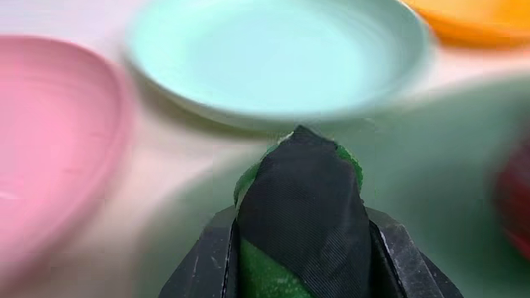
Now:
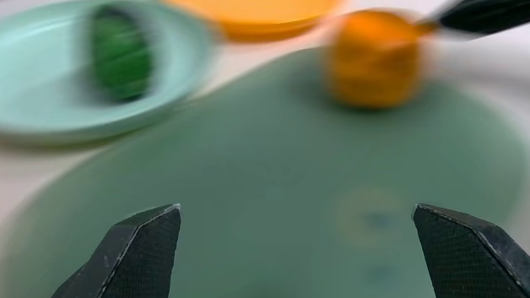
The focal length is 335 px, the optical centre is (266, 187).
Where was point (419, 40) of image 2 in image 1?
out of view
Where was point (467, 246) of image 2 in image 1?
on the gripper
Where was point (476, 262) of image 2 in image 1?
on the gripper
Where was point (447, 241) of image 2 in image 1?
on the gripper
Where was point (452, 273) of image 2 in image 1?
on the gripper
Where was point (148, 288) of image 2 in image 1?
on the gripper
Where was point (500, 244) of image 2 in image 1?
on the gripper
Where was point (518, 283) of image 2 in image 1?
on the gripper
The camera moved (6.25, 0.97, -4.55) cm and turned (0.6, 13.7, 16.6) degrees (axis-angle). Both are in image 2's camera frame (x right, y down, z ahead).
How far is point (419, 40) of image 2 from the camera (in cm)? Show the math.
In image 1: out of view, so can't triangulate
Depth by eye ~ 21.1 cm
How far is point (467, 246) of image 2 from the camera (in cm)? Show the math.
In image 1: it moves with the camera, so can't triangulate
Depth by eye ~ 7.4 cm
